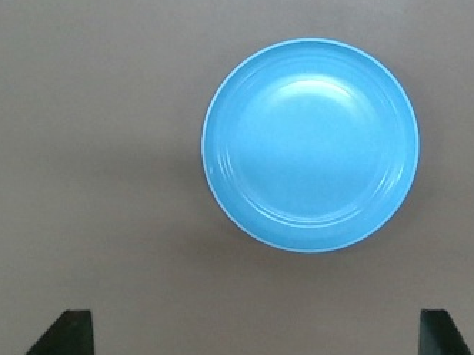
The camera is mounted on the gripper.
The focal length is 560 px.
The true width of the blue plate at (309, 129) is 20 centimeters.
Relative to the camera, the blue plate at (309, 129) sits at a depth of 52 centimeters.
